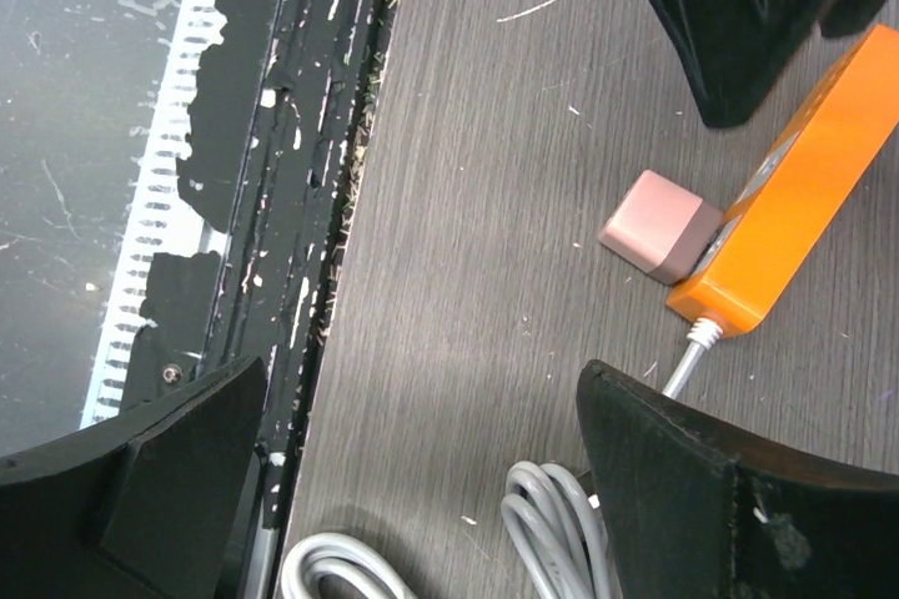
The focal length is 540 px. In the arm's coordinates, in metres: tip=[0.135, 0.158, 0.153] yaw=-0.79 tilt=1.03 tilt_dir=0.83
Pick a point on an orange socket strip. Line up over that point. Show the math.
Orange socket strip: at (835, 134)
Where the gripper would land: (442, 381)
Offset right in the picture: about 0.181 m
Offset up in the picture: about 0.108 m
Picture right, in the arm's axes = (cos(yaw), sin(yaw)) = (cos(-0.79), sin(-0.79)) = (0.704, -0.710)
Picture up, in the arm's axes = (-sin(yaw), cos(yaw)) = (0.710, 0.704)
Move = offset right * picture right + offset up * picture up = 0.181 * (0.704, -0.710) + 0.108 * (0.710, 0.704) = (0.204, -0.052) m
New position = tip + move = (0.135, 0.158) + (0.204, -0.052) = (0.339, 0.106) m
Distance to move = sqrt(0.204^2 + (-0.052)^2) = 0.211 m
Already lined up (within 0.02 m)? 0.211 >= 0.02, so no
